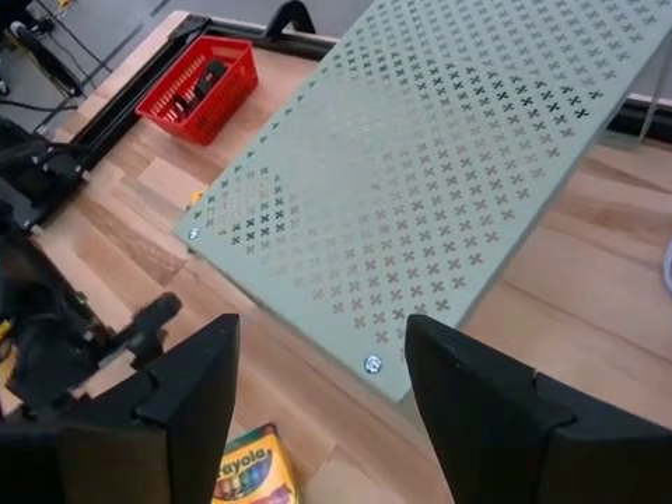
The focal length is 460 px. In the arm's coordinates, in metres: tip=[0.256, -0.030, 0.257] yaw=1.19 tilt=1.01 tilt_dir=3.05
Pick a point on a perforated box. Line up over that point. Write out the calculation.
Perforated box: pixel (464, 182)
Going straight down, the gripper lands at: (420, 442)
Error right in the picture ≈ 0.050 m
Error up in the picture ≈ 0.143 m
Picture right, in the arm's axes = (cos(yaw), sin(yaw)) = (cos(1.19), sin(1.19)) = (0.372, 0.928)
Picture up, in the arm's axes = (-sin(yaw), cos(yaw)) = (-0.928, 0.372)
Move = error right × picture right + error up × picture up = 0.050 × (0.372, 0.928) + 0.143 × (-0.928, 0.372) = (-0.114, 0.100) m
Target = tip + move = (0.256, -0.030) + (-0.114, 0.100) = (0.142, 0.070) m
Length of the move = √((-0.114)² + 0.100²) = 0.152 m
Already lined up (within 0.02 m)? 0.152 ≥ 0.02, so no
